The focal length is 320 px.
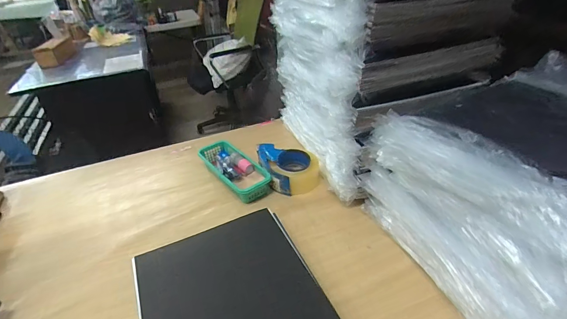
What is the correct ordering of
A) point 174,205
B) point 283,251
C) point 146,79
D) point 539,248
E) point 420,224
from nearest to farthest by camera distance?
point 539,248 < point 420,224 < point 283,251 < point 174,205 < point 146,79

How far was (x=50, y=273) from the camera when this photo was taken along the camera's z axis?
0.644m

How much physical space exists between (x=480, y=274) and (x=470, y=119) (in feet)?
0.697

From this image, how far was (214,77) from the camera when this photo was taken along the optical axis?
2681mm

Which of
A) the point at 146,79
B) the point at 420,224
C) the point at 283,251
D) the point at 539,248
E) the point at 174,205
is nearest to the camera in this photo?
the point at 539,248

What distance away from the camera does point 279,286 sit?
50.2 centimetres

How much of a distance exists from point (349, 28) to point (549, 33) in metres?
0.427

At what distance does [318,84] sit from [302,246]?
1.028 ft

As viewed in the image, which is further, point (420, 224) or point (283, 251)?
point (283, 251)

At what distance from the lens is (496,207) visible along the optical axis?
1.159 feet

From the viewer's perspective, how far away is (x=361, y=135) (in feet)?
1.949

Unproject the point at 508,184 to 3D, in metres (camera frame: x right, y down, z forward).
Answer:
(0.233, 0.026, 0.336)

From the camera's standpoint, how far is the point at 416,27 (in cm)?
52.2

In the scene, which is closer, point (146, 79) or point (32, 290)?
point (32, 290)

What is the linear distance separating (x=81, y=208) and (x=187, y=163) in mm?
287

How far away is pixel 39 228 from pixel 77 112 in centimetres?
173.2

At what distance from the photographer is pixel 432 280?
52.2cm

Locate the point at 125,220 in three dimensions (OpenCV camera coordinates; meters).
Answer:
(-0.359, 0.138, 0.735)

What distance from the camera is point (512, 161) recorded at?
33.2cm

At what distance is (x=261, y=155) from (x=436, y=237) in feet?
1.464

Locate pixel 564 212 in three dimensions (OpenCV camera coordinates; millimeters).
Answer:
(254, 48, 294)

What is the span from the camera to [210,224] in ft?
2.184

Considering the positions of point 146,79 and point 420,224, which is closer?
point 420,224
